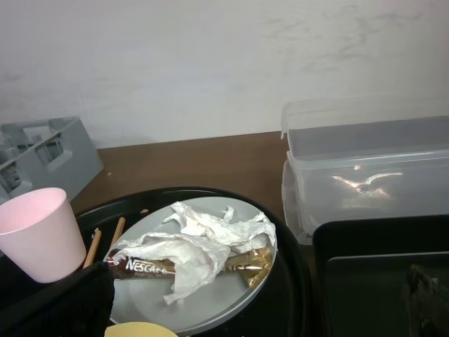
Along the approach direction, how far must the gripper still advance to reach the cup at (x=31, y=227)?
6.4 in.
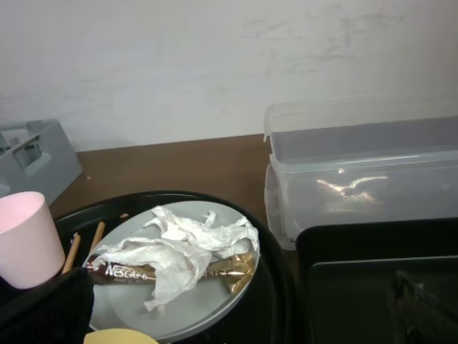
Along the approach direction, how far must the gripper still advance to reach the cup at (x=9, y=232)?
6.4 in.
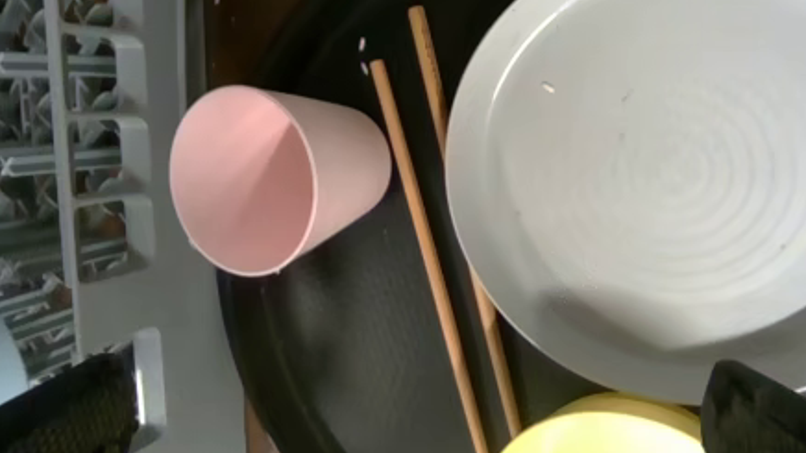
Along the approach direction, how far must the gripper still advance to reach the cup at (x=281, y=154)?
7.4 in.
